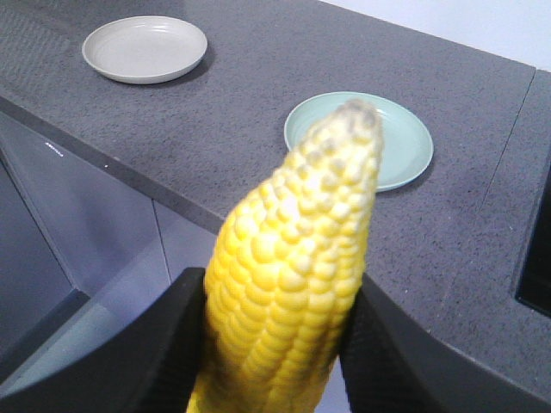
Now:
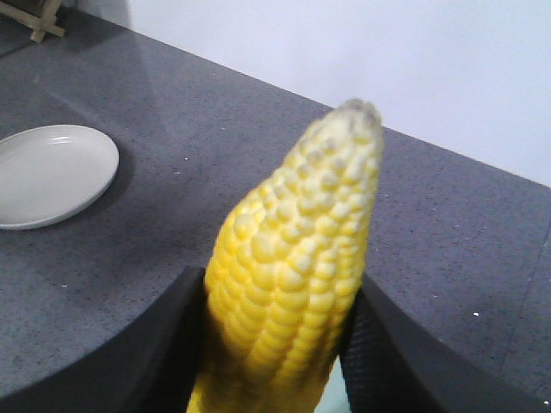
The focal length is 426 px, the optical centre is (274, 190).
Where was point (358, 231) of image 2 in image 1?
moved
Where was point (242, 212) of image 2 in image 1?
moved
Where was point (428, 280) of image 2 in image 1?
[448, 115]
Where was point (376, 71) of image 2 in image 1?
out of view
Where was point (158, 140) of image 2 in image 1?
[228, 33]
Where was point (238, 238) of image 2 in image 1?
moved
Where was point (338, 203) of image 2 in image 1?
moved
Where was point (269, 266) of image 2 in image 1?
moved
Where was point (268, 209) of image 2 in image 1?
moved
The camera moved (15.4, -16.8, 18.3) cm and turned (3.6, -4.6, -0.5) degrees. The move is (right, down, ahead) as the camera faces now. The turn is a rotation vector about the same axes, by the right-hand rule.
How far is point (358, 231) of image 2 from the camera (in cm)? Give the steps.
Same point in image 1: it moved, so can't triangulate
Depth by eye ≈ 9.4 cm
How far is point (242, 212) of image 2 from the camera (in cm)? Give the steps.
Same point in image 1: it moved, so can't triangulate
Depth by eye ≈ 10.2 cm
